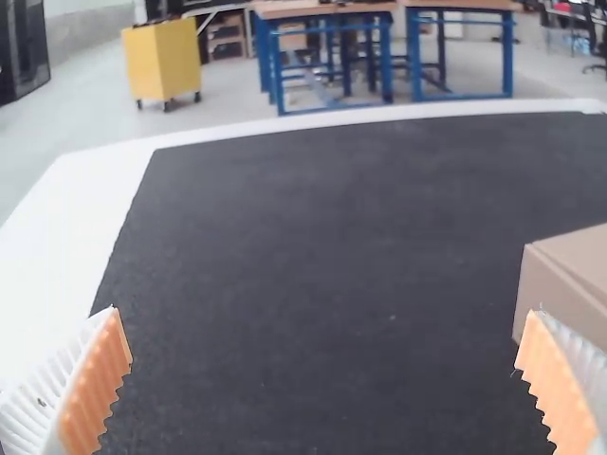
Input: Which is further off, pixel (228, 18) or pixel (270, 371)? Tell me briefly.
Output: Farther: pixel (228, 18)
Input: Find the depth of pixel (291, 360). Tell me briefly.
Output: Around 406 mm.
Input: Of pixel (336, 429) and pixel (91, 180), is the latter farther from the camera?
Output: yes
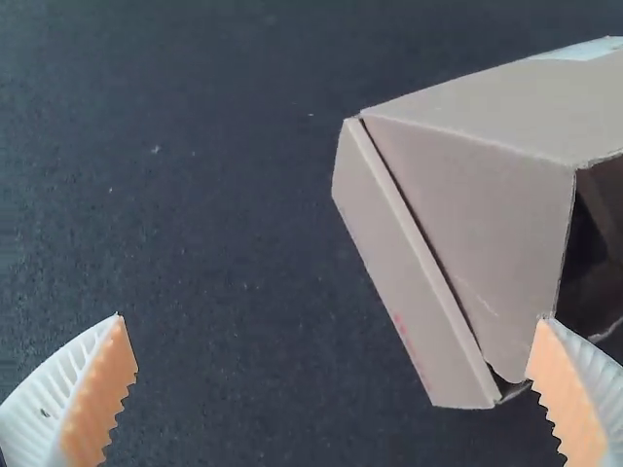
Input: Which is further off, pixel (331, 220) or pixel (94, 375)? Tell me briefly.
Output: Farther: pixel (331, 220)
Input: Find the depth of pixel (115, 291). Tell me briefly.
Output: Around 275 mm.
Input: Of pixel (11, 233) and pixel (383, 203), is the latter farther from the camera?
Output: no
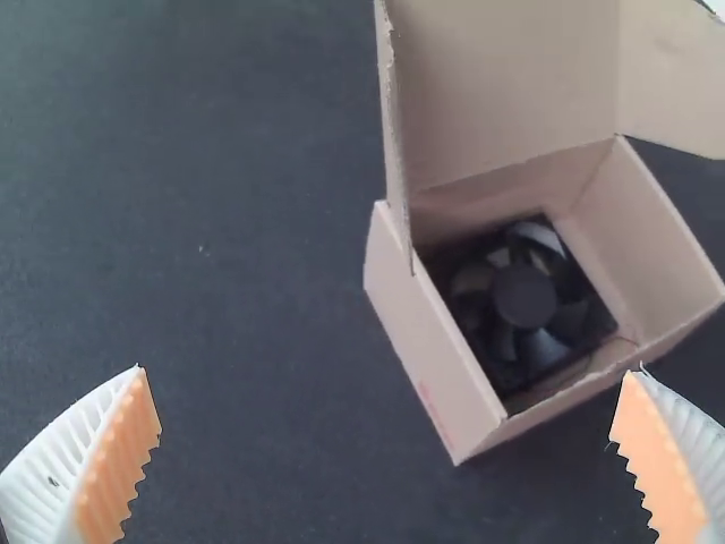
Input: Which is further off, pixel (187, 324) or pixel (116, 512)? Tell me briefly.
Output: Farther: pixel (187, 324)
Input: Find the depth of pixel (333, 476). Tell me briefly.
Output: Around 337 mm.
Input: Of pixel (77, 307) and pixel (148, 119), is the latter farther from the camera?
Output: yes
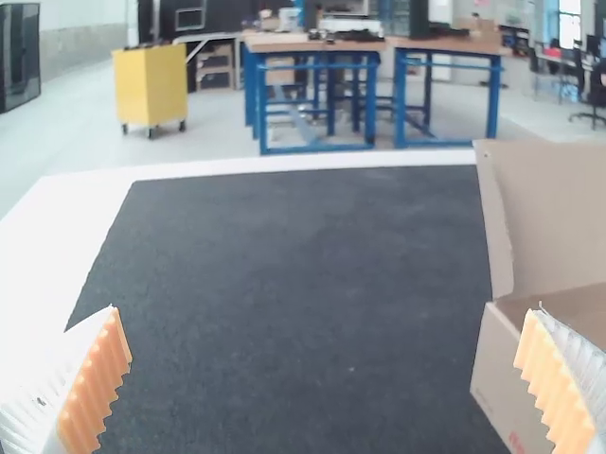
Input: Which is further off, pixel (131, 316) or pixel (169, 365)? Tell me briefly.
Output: Farther: pixel (131, 316)
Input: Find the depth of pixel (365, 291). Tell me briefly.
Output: Around 579 mm.
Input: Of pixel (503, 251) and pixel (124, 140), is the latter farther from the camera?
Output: yes
